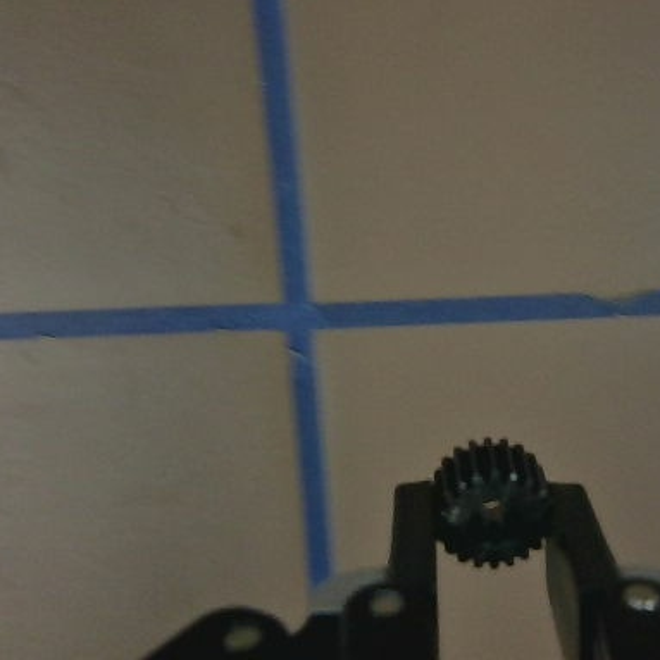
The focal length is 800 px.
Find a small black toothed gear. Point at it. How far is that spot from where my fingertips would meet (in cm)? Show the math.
Where the fingertips would meet: pixel (489, 535), depth: about 16.0 cm
Small black toothed gear: pixel (490, 486), depth: about 15.1 cm
Ahead = object depth - fingertip depth = 15.1 - 16.0 = -0.9 cm
Right of the fingertips: about -0.1 cm
Down from the fingertips: about -1.2 cm
Straight-line distance = sqrt(ahead^2 + right^2 + down^2) = sqrt((-0.9)^2 + (-0.1)^2 + (-1.2)^2) = 1.5 cm
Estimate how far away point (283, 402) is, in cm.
32.4
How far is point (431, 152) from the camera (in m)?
0.30
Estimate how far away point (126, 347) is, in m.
0.32
